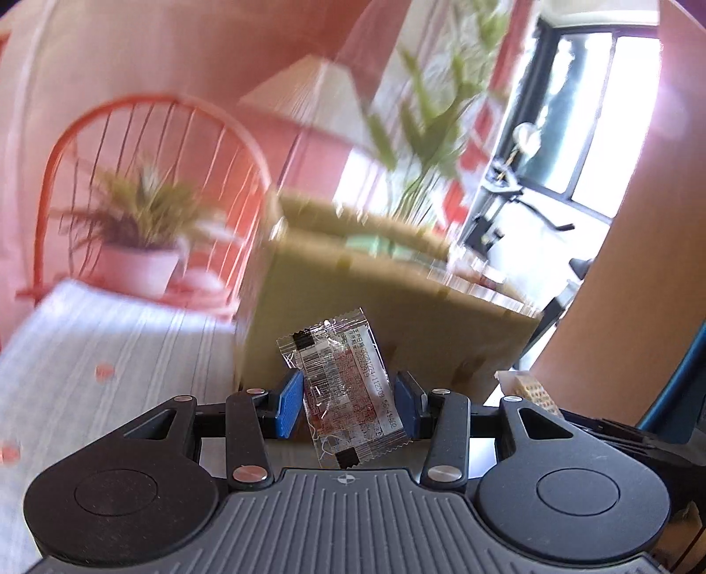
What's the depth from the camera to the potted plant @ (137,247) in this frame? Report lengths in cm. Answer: 45.0 centimetres
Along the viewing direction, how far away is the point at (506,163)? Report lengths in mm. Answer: 1630 millimetres
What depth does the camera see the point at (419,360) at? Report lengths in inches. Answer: 11.7 inches
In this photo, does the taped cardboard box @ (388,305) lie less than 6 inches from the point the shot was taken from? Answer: no
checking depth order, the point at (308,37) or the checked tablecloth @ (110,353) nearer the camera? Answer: the checked tablecloth @ (110,353)
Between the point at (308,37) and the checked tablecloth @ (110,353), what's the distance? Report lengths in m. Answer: 0.533 metres
